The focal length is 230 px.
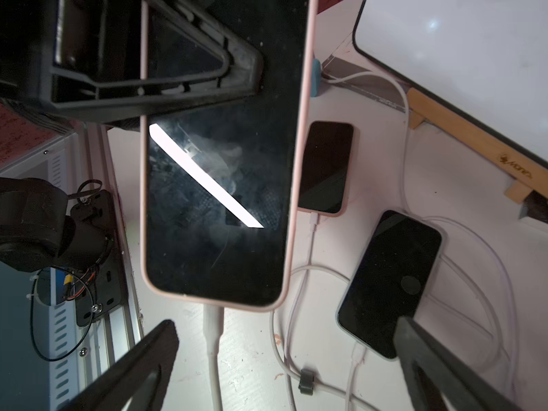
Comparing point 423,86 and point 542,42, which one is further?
point 423,86

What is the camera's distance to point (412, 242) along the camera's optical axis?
274mm

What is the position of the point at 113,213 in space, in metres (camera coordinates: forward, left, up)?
(0.402, 0.271, -0.013)

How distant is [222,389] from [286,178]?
28.3 cm

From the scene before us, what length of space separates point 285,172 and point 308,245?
23.3cm

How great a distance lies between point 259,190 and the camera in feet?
0.32

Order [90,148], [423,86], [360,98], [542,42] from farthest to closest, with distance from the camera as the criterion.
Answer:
[90,148]
[360,98]
[423,86]
[542,42]

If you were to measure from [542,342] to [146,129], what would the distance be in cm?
39.0

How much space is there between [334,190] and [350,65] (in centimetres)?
23.7

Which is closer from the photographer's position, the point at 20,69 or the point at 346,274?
the point at 20,69

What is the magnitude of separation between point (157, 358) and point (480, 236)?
355 millimetres

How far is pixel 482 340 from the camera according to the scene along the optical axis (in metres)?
0.24

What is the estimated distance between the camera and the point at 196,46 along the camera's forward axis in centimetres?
9.0

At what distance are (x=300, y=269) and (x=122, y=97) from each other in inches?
10.23

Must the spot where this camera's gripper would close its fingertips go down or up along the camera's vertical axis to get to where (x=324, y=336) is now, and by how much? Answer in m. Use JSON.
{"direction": "down", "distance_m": 0.095}

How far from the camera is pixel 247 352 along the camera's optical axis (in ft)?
0.93

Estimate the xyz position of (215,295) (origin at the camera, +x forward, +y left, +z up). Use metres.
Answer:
(0.110, 0.027, -0.039)

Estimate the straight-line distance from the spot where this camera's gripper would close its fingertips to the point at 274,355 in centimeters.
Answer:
21.4

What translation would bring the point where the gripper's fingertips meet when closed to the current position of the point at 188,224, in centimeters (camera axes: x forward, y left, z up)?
(1.2, 4.3, 4.1)

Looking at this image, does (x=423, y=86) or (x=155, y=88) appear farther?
(x=423, y=86)

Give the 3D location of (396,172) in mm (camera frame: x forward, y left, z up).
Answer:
(330, -180, 45)

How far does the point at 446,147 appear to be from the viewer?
32.8 centimetres

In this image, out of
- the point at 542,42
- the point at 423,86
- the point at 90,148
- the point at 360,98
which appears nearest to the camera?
the point at 542,42

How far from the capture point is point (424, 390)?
0.08m

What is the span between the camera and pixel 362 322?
0.853 ft

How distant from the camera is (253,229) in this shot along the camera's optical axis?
10.2cm

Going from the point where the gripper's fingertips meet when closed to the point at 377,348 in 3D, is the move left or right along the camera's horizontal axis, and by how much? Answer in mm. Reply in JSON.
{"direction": "right", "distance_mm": 109}
